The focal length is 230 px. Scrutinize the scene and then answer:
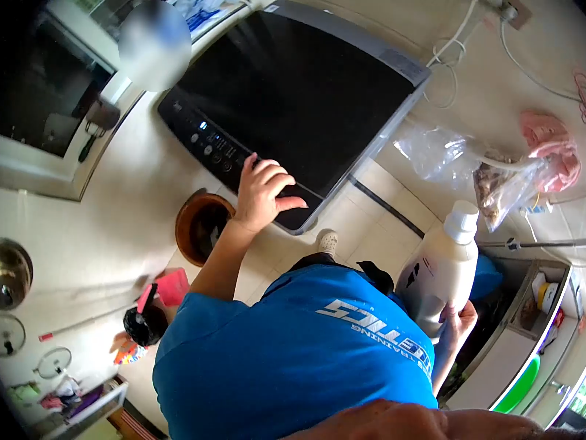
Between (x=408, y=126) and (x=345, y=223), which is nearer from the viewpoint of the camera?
(x=408, y=126)

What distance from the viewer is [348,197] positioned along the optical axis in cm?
131.1

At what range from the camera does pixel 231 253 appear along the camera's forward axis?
1.207 feet

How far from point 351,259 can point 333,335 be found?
1142 mm

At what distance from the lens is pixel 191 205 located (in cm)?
123.0

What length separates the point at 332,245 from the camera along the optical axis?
1.293m

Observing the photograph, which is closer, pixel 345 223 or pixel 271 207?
pixel 271 207

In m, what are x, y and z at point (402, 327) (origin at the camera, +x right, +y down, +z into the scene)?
(0.147, 0.146, 0.255)

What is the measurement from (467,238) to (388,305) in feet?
0.560

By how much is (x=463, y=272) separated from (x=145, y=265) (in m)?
1.498

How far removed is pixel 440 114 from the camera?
596mm

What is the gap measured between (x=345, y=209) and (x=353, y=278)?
3.400 feet

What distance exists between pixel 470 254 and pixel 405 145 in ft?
1.724

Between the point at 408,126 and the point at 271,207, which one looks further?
the point at 408,126

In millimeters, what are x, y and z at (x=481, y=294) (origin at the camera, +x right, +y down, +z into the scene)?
(1162, 455, 974)

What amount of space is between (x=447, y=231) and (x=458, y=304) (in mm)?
131

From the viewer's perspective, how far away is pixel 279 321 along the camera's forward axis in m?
0.216

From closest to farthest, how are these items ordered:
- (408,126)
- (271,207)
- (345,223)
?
1. (271,207)
2. (408,126)
3. (345,223)

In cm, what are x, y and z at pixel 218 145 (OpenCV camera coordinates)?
(-16.7, -16.6, 46.5)

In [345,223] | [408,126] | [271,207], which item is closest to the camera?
[271,207]

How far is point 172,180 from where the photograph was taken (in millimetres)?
991

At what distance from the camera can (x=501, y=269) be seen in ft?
3.086

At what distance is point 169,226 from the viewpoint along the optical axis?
1225 mm
